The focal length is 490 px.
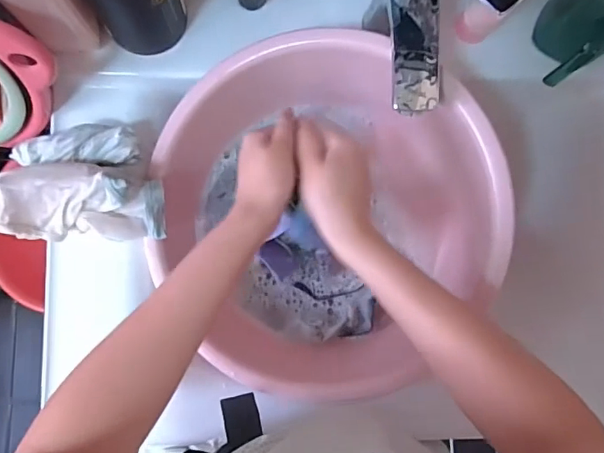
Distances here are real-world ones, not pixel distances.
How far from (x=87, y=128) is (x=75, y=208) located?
0.085 metres

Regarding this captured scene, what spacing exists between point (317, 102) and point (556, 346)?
16.41 inches

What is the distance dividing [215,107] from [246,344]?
254 millimetres

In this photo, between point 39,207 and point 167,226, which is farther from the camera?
point 167,226

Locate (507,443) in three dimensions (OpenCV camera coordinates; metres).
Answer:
(0.140, 0.147, 0.333)

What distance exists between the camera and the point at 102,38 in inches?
19.50

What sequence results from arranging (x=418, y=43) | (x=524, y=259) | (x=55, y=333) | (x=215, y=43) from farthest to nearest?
(x=524, y=259), (x=215, y=43), (x=55, y=333), (x=418, y=43)

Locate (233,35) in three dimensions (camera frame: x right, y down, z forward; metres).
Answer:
(-0.077, -0.215, 0.548)

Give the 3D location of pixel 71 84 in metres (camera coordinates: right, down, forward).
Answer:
(-0.243, -0.150, 0.512)

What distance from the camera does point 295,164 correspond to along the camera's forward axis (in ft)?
1.314

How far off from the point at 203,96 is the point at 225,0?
0.113 metres

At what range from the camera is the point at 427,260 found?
1.870 ft

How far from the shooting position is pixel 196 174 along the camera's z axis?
540 mm

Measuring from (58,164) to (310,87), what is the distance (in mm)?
278

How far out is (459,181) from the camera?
19.51 inches

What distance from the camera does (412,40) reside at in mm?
411

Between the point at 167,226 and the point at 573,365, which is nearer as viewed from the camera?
the point at 167,226

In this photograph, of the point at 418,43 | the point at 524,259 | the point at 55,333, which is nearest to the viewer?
the point at 418,43

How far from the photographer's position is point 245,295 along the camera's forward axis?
1.809 feet

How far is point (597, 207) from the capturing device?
0.573 meters

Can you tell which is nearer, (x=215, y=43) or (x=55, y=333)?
(x=55, y=333)

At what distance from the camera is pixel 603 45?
0.459 meters

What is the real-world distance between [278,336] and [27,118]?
1.156 feet
